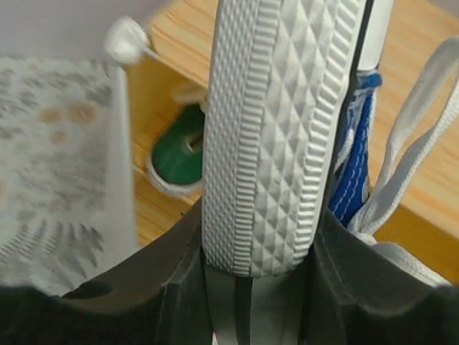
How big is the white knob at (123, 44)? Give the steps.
Actual size ≈ 3.2 cm
Opposite edges: (111, 57), (141, 27)
Size in the image = √((141 − 111)² + (57 − 27)²) = 42 px
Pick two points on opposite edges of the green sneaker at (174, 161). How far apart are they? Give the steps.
Actual size ≈ 8.1 cm
Opposite edges: (173, 196), (177, 118)
Size in the image = √((177 − 173)² + (196 − 118)²) = 78 px
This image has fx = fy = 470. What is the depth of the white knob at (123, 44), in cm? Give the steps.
Distance = focal length × actual size ÷ size in the image = 470 × 3.2 ÷ 42 = 35.8 cm
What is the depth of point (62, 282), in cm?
54.4
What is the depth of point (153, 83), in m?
0.45
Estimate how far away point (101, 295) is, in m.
0.07
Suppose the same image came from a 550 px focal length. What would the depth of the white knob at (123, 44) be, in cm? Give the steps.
Distance = focal length × actual size ÷ size in the image = 550 × 3.2 ÷ 42 = 41.9 cm
